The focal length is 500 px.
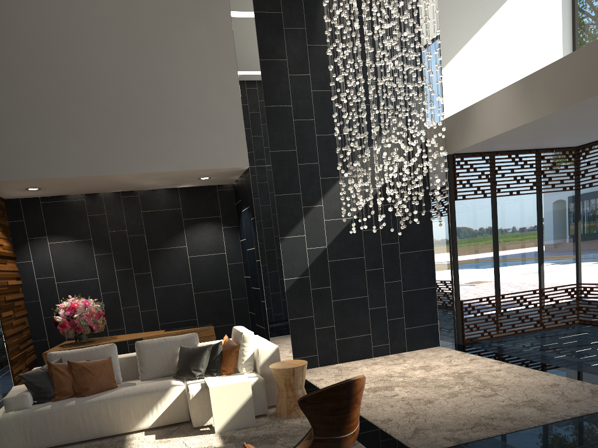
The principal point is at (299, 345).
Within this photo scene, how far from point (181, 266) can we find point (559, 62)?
17.8ft

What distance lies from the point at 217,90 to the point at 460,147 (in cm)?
336

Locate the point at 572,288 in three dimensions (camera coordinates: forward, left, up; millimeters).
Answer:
(8150, -4428, 914)

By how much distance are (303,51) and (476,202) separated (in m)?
3.27

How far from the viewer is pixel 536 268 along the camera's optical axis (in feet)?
26.3

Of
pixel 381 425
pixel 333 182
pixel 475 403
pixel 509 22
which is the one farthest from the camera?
pixel 509 22

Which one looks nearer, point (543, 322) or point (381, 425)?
point (381, 425)

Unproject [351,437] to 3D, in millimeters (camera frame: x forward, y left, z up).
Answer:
(2746, -285, -507)

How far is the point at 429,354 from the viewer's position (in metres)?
7.23

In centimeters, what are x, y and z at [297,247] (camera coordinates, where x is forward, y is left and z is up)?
(686, 2, 133)

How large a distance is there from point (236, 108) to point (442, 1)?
11.0 feet

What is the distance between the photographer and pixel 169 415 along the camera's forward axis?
514 centimetres

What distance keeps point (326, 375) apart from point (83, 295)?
3761 mm

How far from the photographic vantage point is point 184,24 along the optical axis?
610cm

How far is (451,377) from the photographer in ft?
19.3

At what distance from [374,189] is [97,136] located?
364 centimetres

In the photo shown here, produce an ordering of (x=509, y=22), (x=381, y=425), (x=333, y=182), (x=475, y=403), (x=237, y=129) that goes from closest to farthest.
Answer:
(x=381, y=425) < (x=475, y=403) < (x=237, y=129) < (x=333, y=182) < (x=509, y=22)

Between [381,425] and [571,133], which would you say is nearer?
[381,425]

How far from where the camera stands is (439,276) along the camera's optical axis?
7551 millimetres

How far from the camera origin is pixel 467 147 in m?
6.86

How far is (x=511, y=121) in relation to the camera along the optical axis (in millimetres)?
5986

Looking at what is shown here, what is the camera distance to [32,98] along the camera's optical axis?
18.8ft
